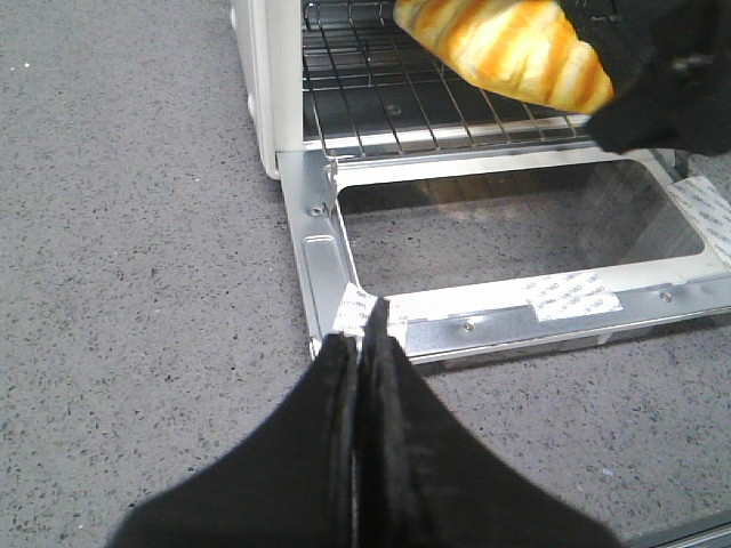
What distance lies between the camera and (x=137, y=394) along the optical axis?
0.957 feet

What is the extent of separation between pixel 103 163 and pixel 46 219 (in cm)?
6.1

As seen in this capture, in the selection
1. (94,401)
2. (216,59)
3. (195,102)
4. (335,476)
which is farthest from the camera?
(216,59)

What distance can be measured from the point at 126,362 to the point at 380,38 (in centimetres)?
32.5

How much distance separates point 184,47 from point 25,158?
183 millimetres

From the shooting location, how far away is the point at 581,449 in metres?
0.29

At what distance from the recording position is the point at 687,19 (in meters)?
0.23

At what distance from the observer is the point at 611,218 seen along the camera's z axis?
15.94 inches

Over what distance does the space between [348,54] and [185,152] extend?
0.506 ft

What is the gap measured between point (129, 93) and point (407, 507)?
47.6 centimetres

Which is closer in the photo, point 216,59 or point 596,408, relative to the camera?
point 596,408

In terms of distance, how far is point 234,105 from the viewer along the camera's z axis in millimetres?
465

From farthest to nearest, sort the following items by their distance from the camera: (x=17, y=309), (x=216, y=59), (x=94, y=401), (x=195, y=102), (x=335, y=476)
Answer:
(x=216, y=59) → (x=195, y=102) → (x=17, y=309) → (x=94, y=401) → (x=335, y=476)

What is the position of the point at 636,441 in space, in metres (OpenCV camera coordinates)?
(0.140, 0.100, 0.293)

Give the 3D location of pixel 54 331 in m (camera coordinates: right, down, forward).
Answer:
(-0.173, 0.046, 0.312)

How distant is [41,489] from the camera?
258mm

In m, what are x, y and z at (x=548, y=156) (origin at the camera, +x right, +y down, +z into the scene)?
(0.127, -0.064, 0.391)

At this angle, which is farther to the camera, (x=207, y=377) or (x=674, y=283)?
(x=674, y=283)

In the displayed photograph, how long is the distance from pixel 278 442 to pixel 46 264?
0.33 m

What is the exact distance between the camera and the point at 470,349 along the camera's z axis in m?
0.28

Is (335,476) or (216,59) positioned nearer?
(335,476)

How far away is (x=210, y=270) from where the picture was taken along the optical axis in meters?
0.35

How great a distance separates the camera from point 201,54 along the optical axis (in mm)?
514
